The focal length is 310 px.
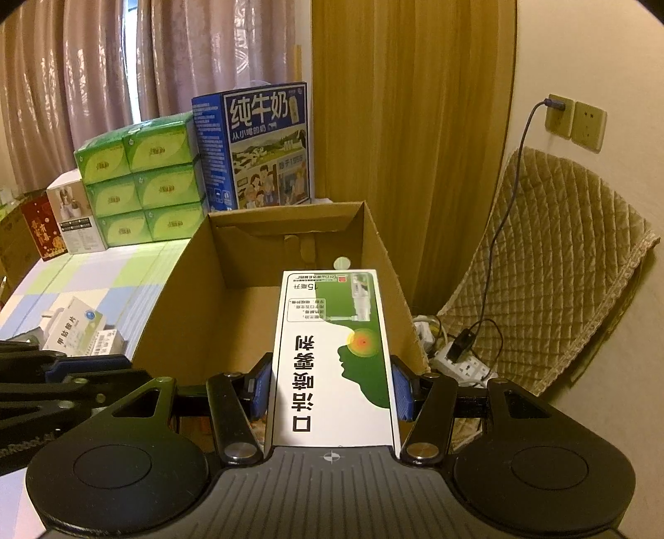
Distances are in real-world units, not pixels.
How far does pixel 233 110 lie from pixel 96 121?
4.356 ft

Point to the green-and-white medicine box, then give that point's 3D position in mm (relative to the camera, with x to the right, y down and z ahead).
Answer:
(334, 356), at (2, 29, 128)

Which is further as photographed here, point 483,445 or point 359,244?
point 359,244

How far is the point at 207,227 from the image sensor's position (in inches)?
14.84

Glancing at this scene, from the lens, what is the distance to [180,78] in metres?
1.080

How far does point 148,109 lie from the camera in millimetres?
1087

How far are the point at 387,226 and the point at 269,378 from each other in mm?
713

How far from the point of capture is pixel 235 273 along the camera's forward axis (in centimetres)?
44.0

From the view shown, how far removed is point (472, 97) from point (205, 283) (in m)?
0.703

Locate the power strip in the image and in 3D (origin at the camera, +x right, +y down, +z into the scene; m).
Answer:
(461, 365), at (0.292, 0.175, 0.638)

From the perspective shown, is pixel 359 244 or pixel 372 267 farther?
pixel 359 244

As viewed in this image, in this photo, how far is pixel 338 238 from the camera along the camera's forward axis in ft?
1.364

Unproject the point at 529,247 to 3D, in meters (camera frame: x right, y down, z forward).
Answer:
(0.427, -0.086, 0.568)

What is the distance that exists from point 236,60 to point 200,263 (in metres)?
1.232

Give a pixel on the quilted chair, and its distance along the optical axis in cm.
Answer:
(560, 270), 47.7 cm

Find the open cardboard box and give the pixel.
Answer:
(174, 299)

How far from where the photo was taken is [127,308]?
0.427 metres

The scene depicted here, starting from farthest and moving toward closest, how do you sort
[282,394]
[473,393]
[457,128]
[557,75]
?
[457,128] > [557,75] > [282,394] > [473,393]

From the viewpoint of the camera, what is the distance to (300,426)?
0.348 feet

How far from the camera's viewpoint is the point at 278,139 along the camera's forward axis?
0.553 metres

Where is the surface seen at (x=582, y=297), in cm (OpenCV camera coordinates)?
(44.4, 1.8, 41.6)
